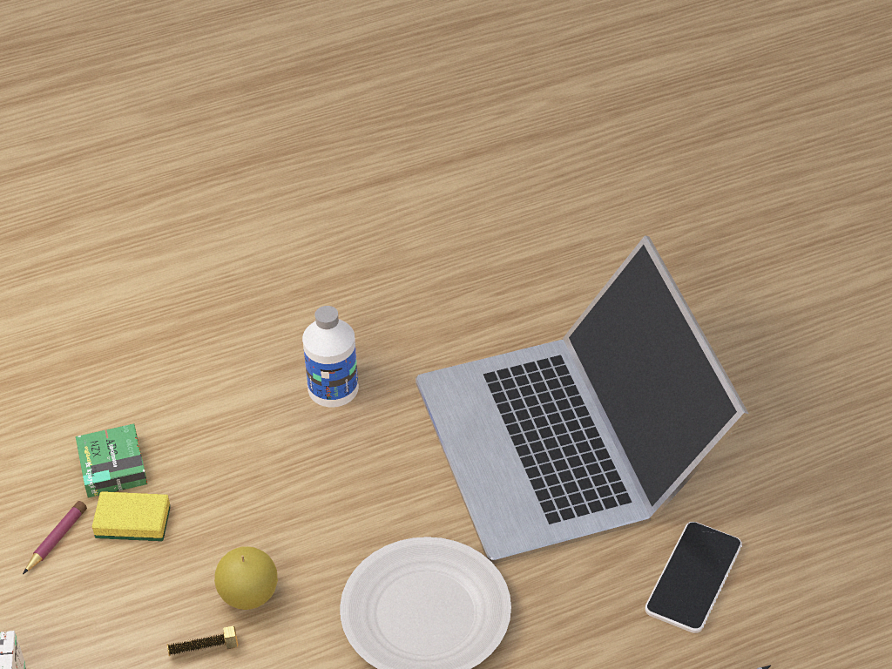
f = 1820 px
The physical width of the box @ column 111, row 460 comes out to 0.08 m.
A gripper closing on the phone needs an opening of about 0.07 m.
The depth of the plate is 2.20 m.
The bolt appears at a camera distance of 2.15 m.
